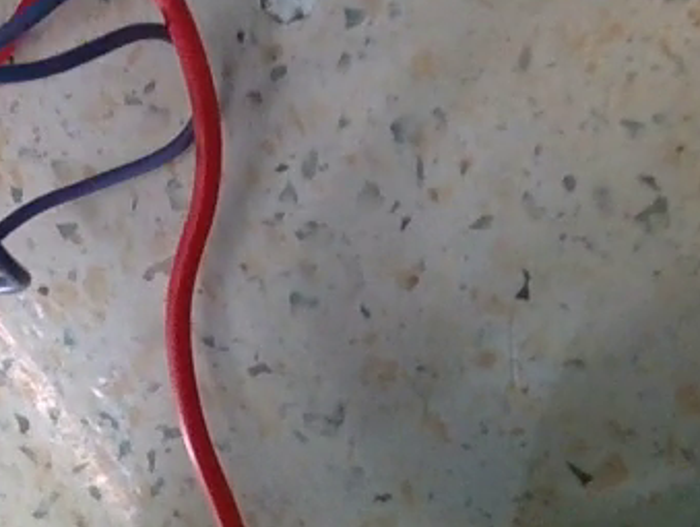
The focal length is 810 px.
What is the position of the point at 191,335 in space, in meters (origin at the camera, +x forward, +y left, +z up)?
(0.099, 0.020, -0.009)

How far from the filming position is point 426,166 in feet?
0.303

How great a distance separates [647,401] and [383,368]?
29 millimetres

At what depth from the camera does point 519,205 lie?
9.1 cm

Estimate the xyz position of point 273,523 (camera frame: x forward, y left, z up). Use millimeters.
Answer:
(98, 9, -32)

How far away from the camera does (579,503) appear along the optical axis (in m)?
0.091

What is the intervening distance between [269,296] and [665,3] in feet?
0.174

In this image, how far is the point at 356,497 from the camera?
9.6 centimetres

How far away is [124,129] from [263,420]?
40 millimetres

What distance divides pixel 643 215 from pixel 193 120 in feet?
0.169

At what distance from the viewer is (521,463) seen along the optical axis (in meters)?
0.092

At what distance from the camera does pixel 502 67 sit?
90 millimetres

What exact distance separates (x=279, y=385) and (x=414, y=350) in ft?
0.055

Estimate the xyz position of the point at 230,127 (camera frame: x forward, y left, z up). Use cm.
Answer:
(9.6, 1.4, 1.6)

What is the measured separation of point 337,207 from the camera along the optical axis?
0.094 metres

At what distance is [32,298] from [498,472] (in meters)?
0.062

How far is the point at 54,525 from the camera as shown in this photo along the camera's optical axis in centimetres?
10.4

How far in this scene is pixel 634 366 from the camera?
8.9 centimetres
